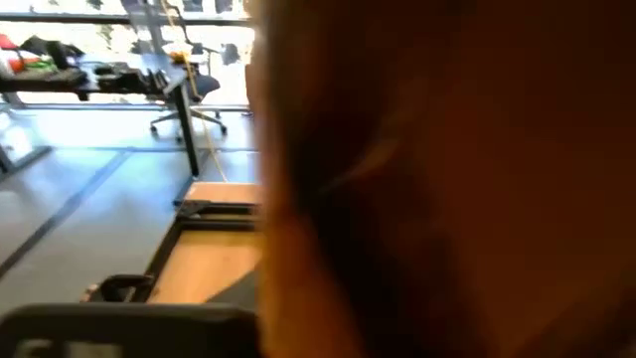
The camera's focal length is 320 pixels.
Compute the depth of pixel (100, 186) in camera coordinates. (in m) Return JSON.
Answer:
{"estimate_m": 2.337}
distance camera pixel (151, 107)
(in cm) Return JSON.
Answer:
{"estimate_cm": 334.4}
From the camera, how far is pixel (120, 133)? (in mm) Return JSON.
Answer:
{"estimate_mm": 3052}
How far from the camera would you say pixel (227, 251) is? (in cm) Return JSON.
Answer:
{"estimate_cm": 63.8}
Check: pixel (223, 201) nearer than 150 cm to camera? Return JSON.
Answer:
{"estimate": true}
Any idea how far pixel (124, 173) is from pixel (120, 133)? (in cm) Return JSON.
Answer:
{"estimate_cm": 79.8}
